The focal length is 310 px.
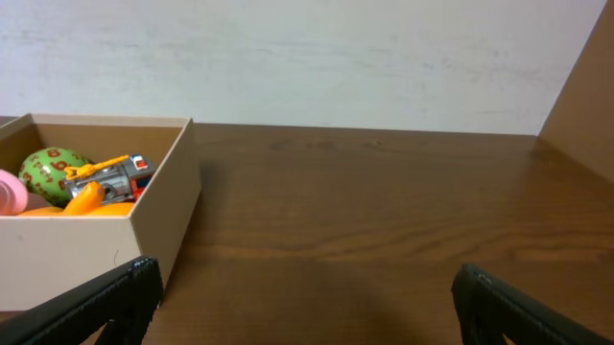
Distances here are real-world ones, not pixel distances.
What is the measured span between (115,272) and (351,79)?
564 millimetres

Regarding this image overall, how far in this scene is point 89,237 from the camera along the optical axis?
21.6 centimetres

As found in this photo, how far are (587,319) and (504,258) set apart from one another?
7.9 cm

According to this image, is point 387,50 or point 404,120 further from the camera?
point 404,120

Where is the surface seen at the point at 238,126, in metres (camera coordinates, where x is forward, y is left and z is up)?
(0.611, 0.129, 0.087)

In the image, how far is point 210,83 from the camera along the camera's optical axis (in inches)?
23.07

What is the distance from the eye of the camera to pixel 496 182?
1.570 feet

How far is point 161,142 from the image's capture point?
0.383 meters

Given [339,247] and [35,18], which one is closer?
[339,247]

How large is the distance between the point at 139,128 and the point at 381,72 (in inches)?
16.75

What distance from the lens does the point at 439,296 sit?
291mm

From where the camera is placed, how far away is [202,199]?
1.323 ft

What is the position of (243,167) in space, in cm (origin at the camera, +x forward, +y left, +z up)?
(48.0, 9.4, 0.6)

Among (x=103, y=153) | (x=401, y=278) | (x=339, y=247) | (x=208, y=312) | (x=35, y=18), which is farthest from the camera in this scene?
(x=35, y=18)

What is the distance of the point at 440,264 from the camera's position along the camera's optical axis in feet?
1.073

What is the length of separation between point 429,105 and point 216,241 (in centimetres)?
49.2

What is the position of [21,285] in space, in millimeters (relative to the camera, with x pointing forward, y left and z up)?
(238, 218, -88)

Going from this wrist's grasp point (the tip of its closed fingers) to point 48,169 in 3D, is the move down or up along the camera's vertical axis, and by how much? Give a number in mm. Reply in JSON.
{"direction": "up", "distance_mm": 37}

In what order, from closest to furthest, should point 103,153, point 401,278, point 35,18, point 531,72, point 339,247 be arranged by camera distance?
1. point 401,278
2. point 339,247
3. point 103,153
4. point 35,18
5. point 531,72

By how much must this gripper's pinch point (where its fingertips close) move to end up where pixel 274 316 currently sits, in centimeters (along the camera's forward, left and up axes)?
(17.0, 2.5, -9.0)

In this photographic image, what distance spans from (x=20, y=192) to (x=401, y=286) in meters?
0.367

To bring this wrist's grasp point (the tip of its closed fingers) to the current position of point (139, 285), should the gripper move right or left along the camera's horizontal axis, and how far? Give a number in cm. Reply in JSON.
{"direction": "left", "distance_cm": 4.6}

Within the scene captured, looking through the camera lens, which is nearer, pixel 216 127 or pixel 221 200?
pixel 221 200

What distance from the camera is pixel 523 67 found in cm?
58.6

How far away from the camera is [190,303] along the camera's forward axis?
0.272 m

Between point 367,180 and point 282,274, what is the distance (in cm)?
21.6

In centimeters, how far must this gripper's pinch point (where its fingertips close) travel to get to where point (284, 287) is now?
21.1
